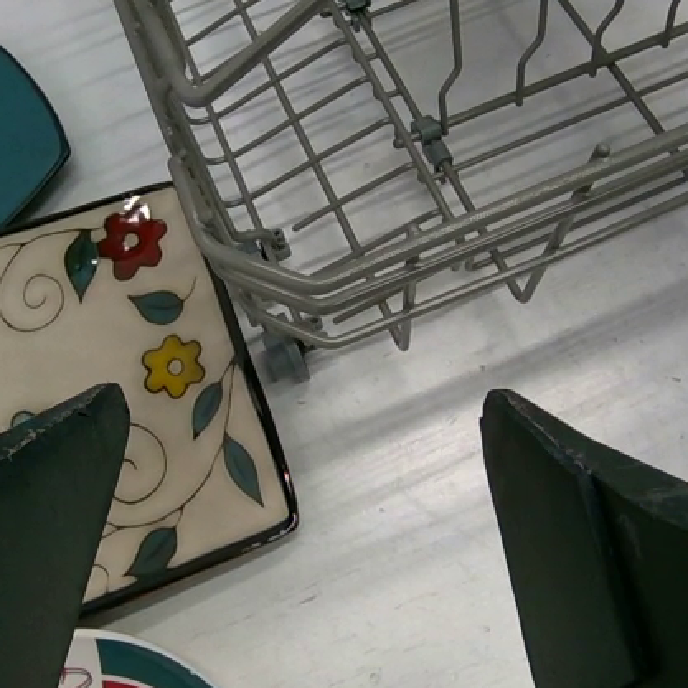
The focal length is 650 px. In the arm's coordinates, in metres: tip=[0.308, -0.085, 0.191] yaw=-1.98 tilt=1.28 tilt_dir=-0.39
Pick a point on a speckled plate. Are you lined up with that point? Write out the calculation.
Speckled plate: at (117, 677)
Where the gripper would land if lowered vertically: (347, 506)
Error right in the picture ≈ -0.101 m
Error up in the picture ≈ -0.074 m
Picture right, in the arm's axes = (cos(yaw), sin(yaw)) = (cos(-1.98), sin(-1.98)) = (-0.398, -0.917)
Picture up, in the arm's axes = (-sin(yaw), cos(yaw)) = (0.917, -0.398)
Move = error right × picture right + error up × picture up = -0.101 × (-0.398, -0.917) + (-0.074) × (0.917, -0.398) = (-0.028, 0.122) m
Goal = tip + move = (0.308, -0.085) + (-0.028, 0.122) = (0.280, 0.037) m
Length of the move = √((-0.028)² + 0.122²) = 0.125 m
Lined up (within 0.02 m)? 0.125 ≥ 0.02, so no
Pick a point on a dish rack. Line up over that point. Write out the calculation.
Dish rack: at (471, 104)
Where the gripper would land if lowered vertically: (347, 506)
Error right in the picture ≈ 0.077 m
Error up in the picture ≈ 0.229 m
Picture right, in the arm's axes = (cos(yaw), sin(yaw)) = (cos(-1.98), sin(-1.98)) = (-0.398, -0.917)
Picture up, in the arm's axes = (-sin(yaw), cos(yaw)) = (0.917, -0.398)
Move = error right × picture right + error up × picture up = 0.077 × (-0.398, -0.917) + 0.229 × (0.917, -0.398) = (0.179, -0.162) m
Goal = tip + move = (0.308, -0.085) + (0.179, -0.162) = (0.487, -0.247) m
Length of the move = √(0.179² + (-0.162)²) = 0.241 m
Lined up before moving (within 0.02 m)? 0.241 ≥ 0.02, so no
